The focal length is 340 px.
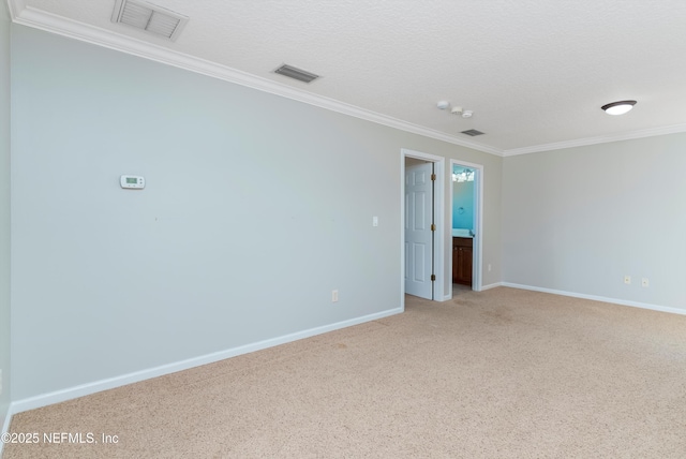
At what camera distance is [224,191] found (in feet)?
9.27

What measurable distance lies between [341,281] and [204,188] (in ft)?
5.56

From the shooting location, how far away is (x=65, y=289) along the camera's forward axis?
2189 mm

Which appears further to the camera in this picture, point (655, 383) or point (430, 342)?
point (430, 342)

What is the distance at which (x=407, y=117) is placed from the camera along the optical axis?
397 centimetres

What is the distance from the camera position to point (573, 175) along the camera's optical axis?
512 centimetres

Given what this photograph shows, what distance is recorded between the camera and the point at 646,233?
14.8ft

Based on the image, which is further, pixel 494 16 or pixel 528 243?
pixel 528 243

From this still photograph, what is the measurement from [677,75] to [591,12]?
1549mm

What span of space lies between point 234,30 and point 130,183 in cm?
127

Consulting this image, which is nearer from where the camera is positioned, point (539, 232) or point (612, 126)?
point (612, 126)

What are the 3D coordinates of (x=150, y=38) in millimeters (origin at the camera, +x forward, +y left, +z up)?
(2318, 1318, 1310)

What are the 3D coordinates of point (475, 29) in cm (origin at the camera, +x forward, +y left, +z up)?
(217, -85, 128)

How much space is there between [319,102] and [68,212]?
89.6 inches

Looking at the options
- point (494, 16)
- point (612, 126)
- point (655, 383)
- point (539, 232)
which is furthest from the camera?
point (539, 232)

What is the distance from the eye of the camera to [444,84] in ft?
9.91

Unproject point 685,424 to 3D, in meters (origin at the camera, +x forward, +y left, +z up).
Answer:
(1.96, -1.99, -1.13)

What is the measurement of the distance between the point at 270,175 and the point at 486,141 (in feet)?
11.8

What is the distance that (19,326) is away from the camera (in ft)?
6.70

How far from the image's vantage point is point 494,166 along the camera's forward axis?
576 cm

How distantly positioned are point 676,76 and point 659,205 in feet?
7.49

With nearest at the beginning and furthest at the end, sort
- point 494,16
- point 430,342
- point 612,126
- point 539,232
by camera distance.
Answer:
point 494,16 → point 430,342 → point 612,126 → point 539,232

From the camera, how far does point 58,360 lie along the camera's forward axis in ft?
7.14
